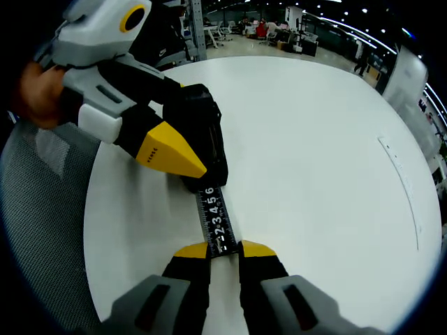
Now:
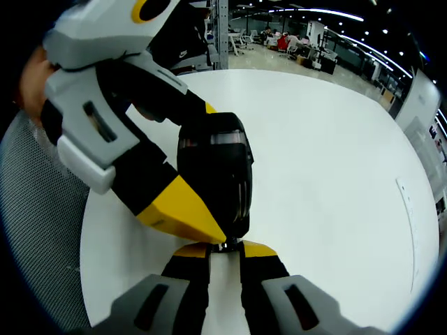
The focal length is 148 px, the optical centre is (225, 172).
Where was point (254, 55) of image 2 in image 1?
[234, 45]
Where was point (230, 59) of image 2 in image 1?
[210, 52]
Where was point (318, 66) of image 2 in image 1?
[299, 49]
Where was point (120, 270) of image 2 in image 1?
[122, 242]
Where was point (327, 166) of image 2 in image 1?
[301, 128]
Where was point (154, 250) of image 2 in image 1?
[152, 214]
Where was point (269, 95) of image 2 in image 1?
[244, 78]
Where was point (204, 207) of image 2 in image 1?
[185, 146]
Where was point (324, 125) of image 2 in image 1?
[298, 96]
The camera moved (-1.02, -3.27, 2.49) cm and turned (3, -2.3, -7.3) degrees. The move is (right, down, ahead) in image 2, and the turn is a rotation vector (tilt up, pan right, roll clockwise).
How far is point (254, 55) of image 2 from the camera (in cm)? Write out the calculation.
Match in image 1: (234, 45)
Lens distortion: too large to triangulate
Depth ≈ 322.5 cm
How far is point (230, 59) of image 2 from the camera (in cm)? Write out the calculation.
Match in image 1: (210, 52)
Lens distortion: too large to triangulate
Depth ≈ 290.3 cm
